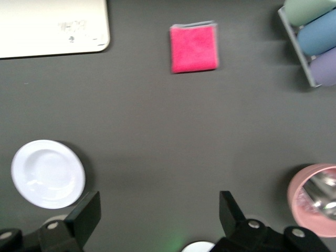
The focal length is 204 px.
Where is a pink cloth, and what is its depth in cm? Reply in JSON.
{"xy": [193, 47], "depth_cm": 51.7}
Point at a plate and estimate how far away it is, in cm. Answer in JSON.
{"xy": [47, 174], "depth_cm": 63.3}
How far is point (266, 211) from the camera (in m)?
0.619
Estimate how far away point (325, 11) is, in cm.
40.1
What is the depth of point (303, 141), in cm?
57.0
